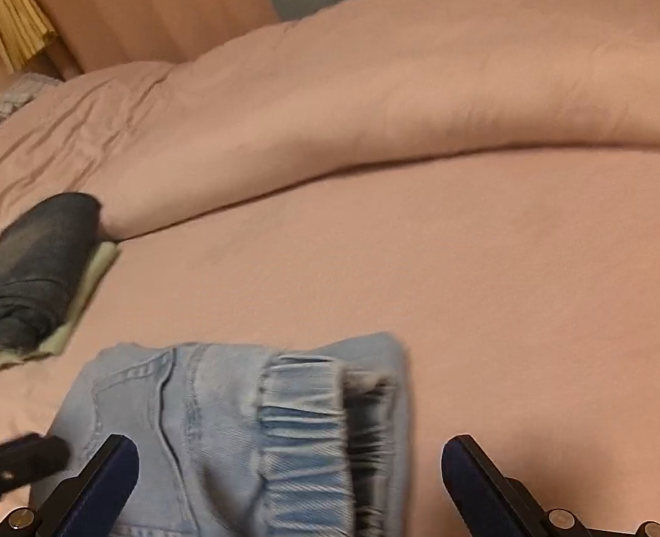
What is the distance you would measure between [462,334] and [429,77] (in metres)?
0.250

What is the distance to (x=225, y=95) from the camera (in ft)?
1.854

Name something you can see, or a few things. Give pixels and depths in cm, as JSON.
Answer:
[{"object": "elastic waistband", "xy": [311, 488], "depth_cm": 12.2}]

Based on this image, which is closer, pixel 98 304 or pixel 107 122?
pixel 98 304

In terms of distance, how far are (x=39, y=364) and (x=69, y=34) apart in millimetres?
1252

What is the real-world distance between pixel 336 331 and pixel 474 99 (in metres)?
0.245

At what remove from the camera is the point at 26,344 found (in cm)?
33.5

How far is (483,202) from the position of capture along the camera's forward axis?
11.04 inches

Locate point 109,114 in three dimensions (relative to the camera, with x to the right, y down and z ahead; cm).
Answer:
(-51.5, -39.7, 78.1)

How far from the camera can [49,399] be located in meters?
0.298

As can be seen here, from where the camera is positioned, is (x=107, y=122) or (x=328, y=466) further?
(x=107, y=122)

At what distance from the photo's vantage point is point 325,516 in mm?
116

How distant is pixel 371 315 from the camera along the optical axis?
0.784 feet

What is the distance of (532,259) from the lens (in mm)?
225

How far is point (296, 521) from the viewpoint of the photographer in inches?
4.60

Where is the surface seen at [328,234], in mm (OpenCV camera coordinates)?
(-1, -28, 318)

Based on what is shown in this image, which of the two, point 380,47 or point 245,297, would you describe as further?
point 380,47

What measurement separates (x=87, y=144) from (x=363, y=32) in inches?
24.38
